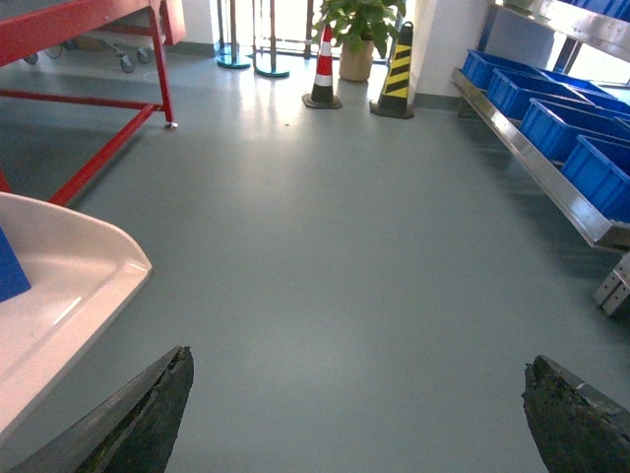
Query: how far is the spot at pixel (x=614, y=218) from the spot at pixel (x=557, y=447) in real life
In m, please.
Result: Best guess: 1.78m.
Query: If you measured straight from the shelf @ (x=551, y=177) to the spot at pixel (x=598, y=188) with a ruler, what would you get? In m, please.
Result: Straight line: 0.26m.
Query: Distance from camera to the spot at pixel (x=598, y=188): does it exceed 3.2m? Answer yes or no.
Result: no
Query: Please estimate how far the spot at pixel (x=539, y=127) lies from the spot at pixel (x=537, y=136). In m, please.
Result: I get 0.04m.
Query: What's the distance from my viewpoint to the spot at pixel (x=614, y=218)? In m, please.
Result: Close to 1.50m.
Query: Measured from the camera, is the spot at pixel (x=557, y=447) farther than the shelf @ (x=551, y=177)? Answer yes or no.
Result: no
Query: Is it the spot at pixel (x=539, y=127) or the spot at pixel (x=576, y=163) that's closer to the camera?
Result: The spot at pixel (x=576, y=163) is closer.
